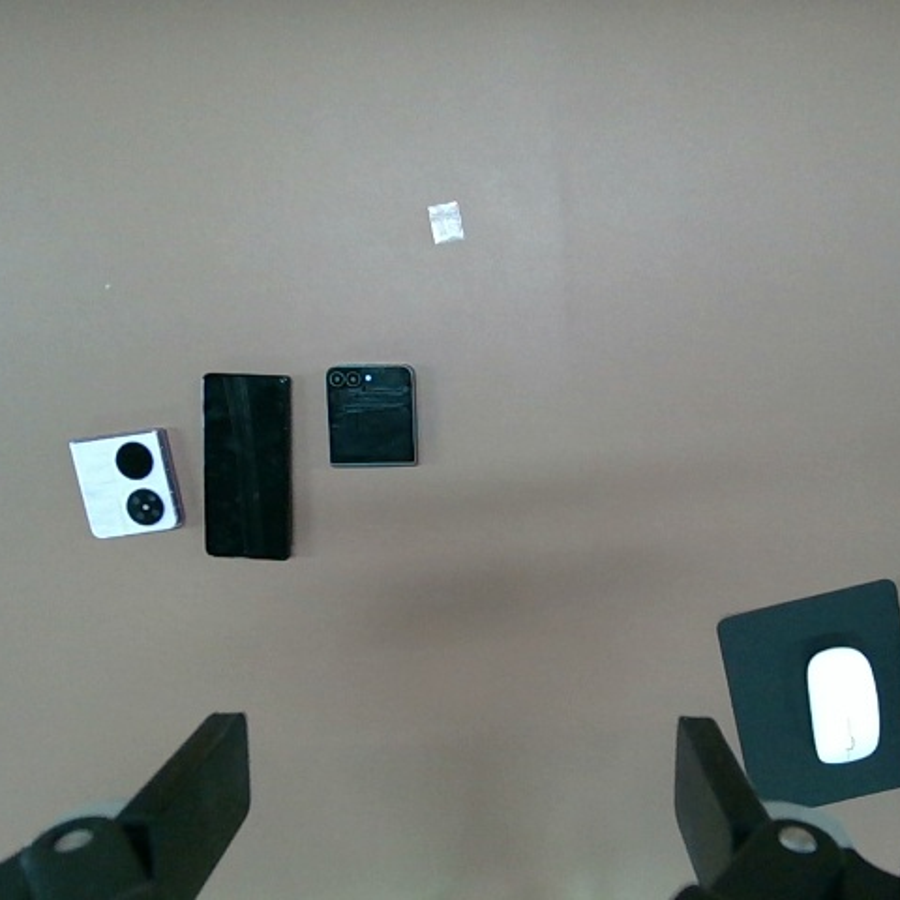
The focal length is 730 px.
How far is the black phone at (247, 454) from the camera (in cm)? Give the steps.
True span ≈ 15.2 cm
Endpoints: (246, 375), (249, 555)
Apparent span = √((249 - 246)² + (555 - 375)²) = 180 px
Distance = focal length × true span / apparent span = 730 × 15.2 / 180 = 61.6 cm
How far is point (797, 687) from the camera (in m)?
0.655
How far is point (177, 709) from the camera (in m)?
0.654
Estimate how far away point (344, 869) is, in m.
0.686
